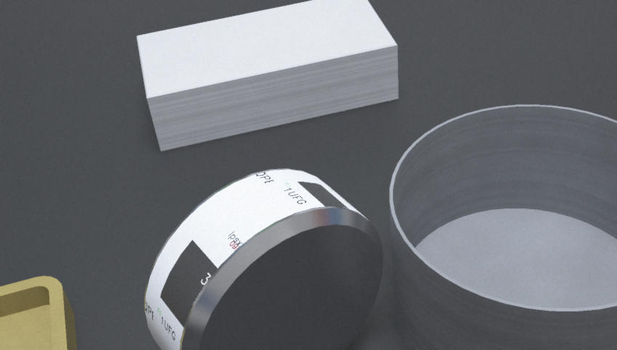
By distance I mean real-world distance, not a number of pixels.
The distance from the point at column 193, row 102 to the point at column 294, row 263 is 0.173 m.
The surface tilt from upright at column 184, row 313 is 35°.
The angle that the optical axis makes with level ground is 40°.
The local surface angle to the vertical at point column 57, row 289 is 90°.
